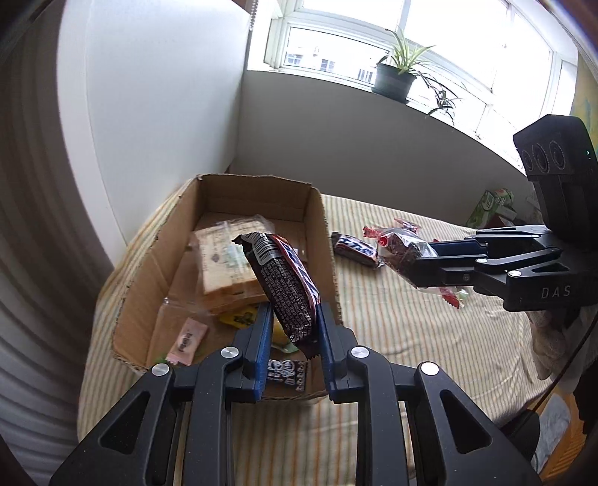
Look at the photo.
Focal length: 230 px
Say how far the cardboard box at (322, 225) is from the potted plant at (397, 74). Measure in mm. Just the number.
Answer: 694
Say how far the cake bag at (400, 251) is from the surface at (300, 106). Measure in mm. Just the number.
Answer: 700
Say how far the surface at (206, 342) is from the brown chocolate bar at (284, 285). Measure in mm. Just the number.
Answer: 129
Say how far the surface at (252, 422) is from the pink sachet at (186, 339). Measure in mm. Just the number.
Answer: 93
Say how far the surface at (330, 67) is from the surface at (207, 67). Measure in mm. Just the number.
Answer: 1177
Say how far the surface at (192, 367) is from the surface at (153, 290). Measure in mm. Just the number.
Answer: 153
